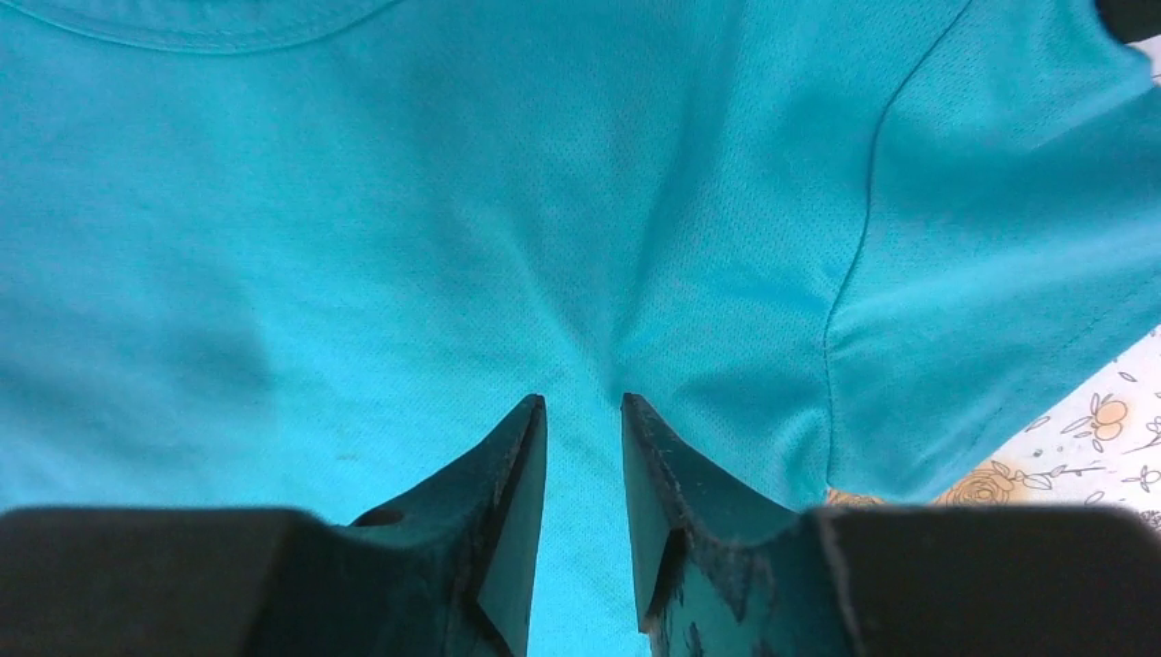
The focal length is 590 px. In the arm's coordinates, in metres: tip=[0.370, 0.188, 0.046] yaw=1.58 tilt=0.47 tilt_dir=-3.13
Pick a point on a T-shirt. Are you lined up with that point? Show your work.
T-shirt: at (381, 215)
Where the gripper would land: (584, 342)
Gap right in the picture ≈ -0.059 m
Gap up in the picture ≈ 0.042 m
Picture right, in the arm's axes = (cos(yaw), sin(yaw)) = (cos(1.58), sin(1.58)) = (-0.009, 1.000)
Picture up, in the arm's axes = (-sin(yaw), cos(yaw)) = (-1.000, -0.009)
Move = gap right × picture right + gap up × picture up = -0.059 × (-0.009, 1.000) + 0.042 × (-1.000, -0.009) = (-0.041, -0.059) m
New position = tip + move = (0.370, 0.188) + (-0.041, -0.059) = (0.329, 0.129) m
Distance to move = √((-0.041)² + (-0.059)²) = 0.072 m
Lined up (within 0.02 m)? 0.072 ≥ 0.02, so no
